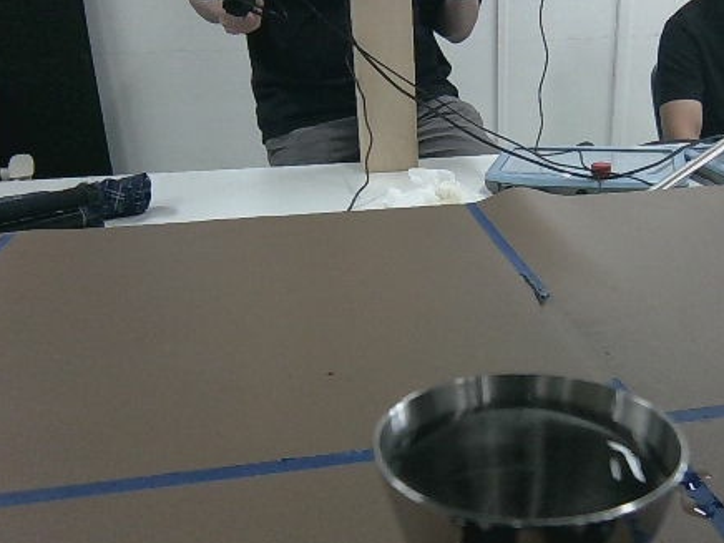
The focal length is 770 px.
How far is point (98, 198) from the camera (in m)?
1.02
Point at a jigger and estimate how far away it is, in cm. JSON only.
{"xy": [533, 484], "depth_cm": 14.1}
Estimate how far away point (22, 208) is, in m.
0.94
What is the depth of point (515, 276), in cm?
55.1
